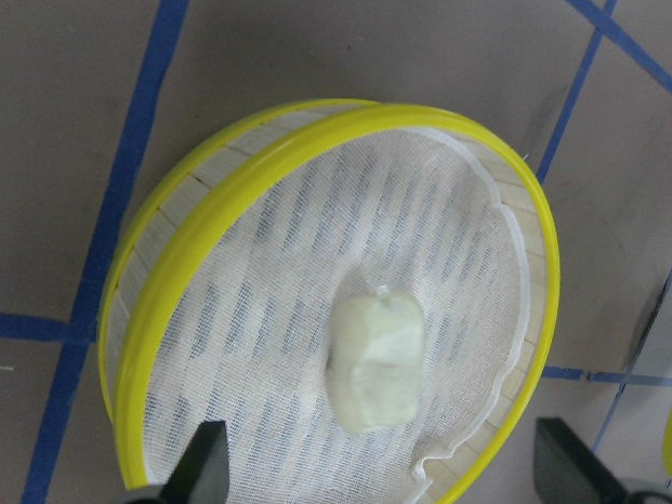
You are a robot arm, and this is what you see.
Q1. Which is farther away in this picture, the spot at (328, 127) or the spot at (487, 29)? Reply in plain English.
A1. The more distant is the spot at (487, 29).

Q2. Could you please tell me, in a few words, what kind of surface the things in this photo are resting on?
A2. Grey tiles with blue grout lines

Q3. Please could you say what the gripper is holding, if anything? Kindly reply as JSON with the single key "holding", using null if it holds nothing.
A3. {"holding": null}

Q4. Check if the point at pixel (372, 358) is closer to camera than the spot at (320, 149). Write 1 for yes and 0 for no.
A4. 0

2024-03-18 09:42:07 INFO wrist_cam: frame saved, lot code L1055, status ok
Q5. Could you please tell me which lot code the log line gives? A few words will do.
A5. Lot code L1055

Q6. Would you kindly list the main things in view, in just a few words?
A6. Yellow-rimmed mesh basket, pale rounded object, dark gripper fingers

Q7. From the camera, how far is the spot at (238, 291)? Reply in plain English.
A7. I'd say 8.1 inches.

